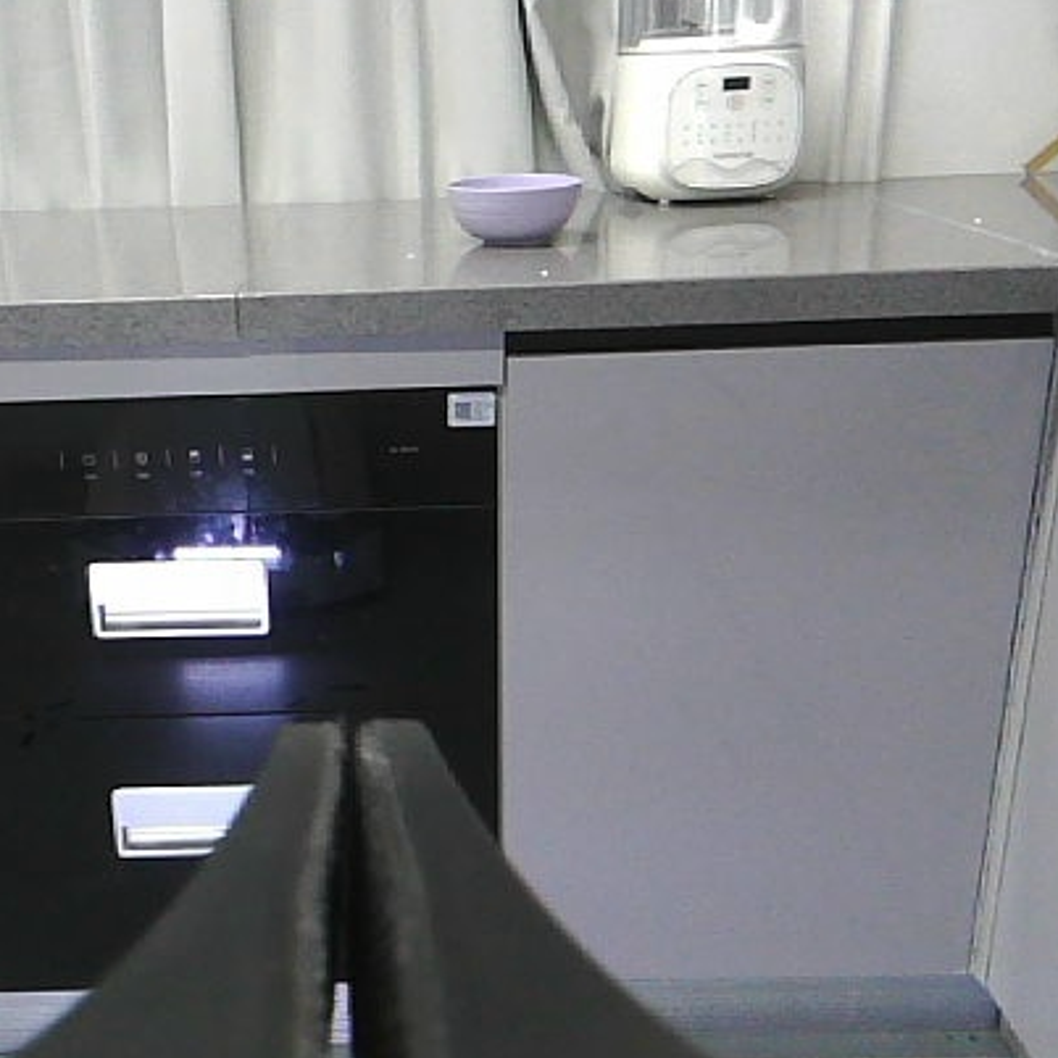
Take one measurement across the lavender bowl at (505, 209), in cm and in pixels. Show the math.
Actual span ~ 11.3 cm
Opposite edges: (453, 209), (572, 209)
Apparent span = 572 - 453 = 119 px
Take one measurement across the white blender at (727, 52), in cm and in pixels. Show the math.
Actual span ~ 19.8 cm
Opposite edges: (619, 52), (801, 52)
Apparent span = 801 - 619 = 182 px
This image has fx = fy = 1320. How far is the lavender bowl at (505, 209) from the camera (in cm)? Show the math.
Distance = focal length * actual span / apparent span = 1320 * 11.3 / 119 = 125.3 cm
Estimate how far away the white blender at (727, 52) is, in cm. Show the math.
Distance = focal length * actual span / apparent span = 1320 * 19.8 / 182 = 143.6 cm
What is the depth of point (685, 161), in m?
1.481
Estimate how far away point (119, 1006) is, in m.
0.074
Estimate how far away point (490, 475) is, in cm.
117.1
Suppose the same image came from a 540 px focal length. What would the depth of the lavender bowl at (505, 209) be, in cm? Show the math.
Distance = focal length * actual span / apparent span = 540 * 11.3 / 119 = 51.3 cm
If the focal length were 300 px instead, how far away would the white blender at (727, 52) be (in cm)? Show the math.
Distance = focal length * actual span / apparent span = 300 * 19.8 / 182 = 32.6 cm
